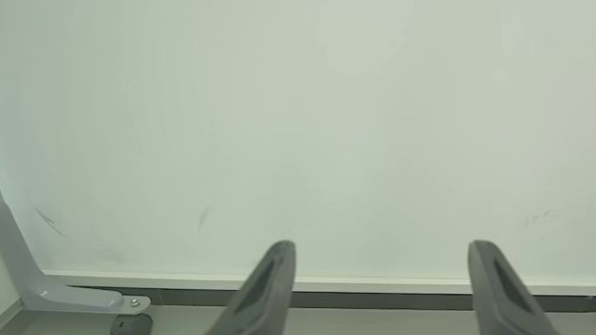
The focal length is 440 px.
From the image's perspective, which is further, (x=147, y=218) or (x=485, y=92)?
(x=147, y=218)

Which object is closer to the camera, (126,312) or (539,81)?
(539,81)

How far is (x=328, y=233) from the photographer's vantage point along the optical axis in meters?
0.742

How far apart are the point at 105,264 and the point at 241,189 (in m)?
0.298

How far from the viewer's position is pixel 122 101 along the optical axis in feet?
2.312

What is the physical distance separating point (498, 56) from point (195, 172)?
0.486m

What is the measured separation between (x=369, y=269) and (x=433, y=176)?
208 millimetres

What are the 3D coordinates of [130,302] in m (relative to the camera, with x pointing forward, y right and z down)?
(0.746, -0.273, 0.222)

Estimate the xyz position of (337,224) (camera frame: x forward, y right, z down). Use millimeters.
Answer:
(733, 66, 95)

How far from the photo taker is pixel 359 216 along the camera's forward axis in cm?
72.1

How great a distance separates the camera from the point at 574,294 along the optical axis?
27.47 inches

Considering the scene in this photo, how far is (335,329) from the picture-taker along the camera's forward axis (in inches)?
29.89

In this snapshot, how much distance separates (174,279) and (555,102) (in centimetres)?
69.3

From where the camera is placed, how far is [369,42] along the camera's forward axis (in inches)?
24.53

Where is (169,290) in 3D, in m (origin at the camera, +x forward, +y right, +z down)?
(0.825, -0.234, 0.226)

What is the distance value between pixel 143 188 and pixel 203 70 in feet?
0.723

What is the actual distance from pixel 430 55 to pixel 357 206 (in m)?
0.256

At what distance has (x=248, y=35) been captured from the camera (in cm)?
64.5

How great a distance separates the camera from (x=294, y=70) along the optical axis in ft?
2.141

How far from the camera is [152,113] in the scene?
70.6 cm
